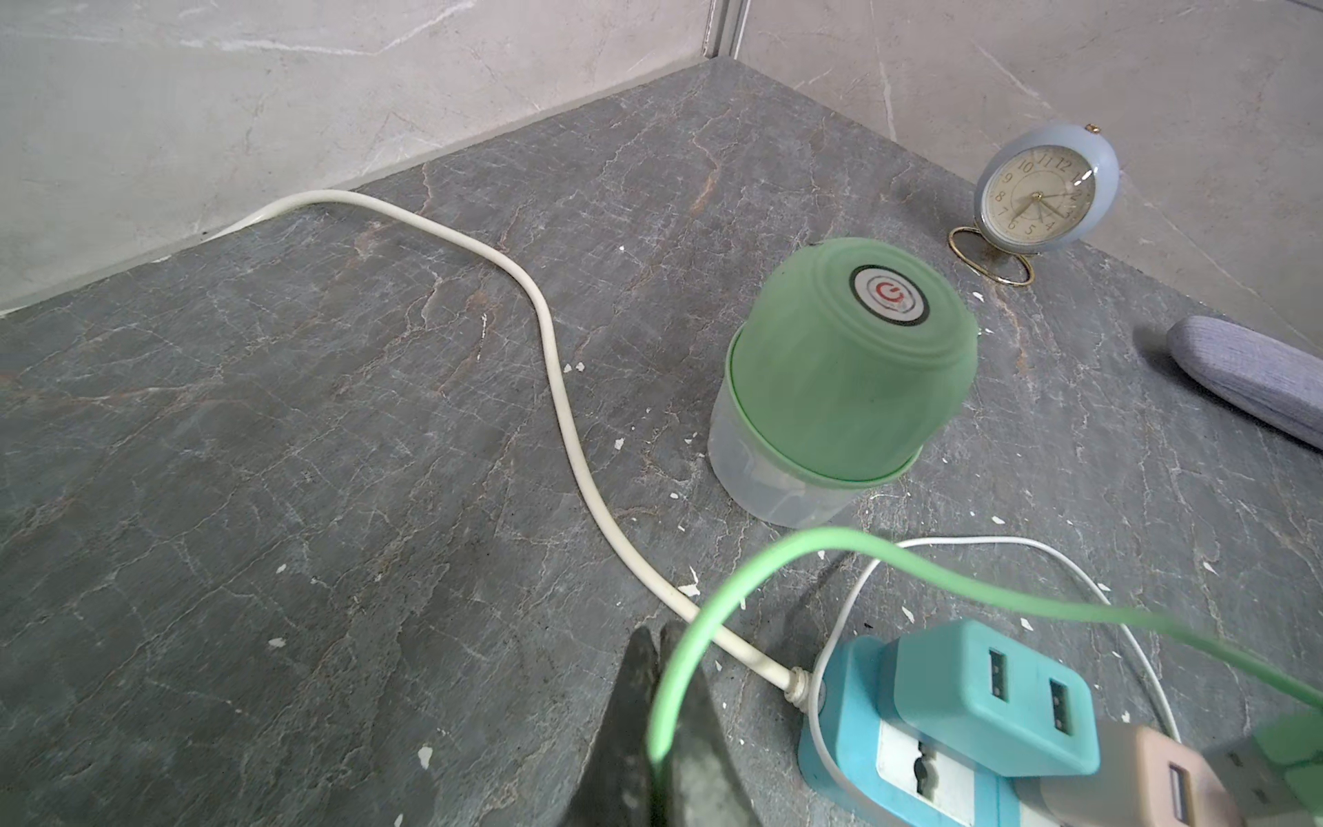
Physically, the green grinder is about 0.122 metres in length.
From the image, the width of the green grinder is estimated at 0.080 metres.
